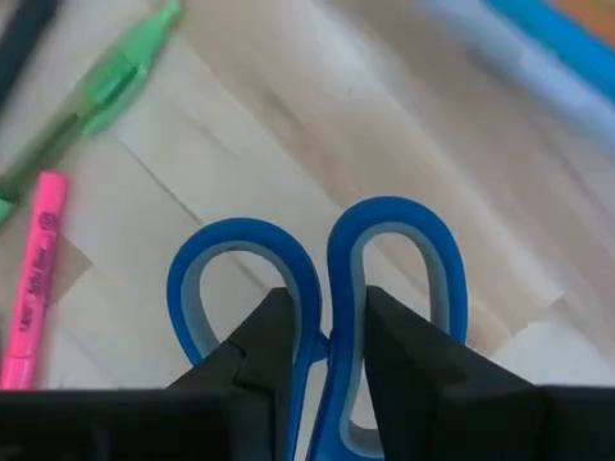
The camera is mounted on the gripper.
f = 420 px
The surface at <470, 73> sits 16.3 centimetres from the camera.
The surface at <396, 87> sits 16.1 centimetres from the camera.
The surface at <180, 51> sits 15.3 centimetres from the camera.
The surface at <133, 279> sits 16.6 centimetres from the camera.
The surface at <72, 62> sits 15.0 centimetres from the camera.
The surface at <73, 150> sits 15.5 centimetres from the camera.
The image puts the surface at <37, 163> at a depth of 15.2 centimetres.
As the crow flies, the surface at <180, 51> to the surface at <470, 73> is 11.1 centimetres.
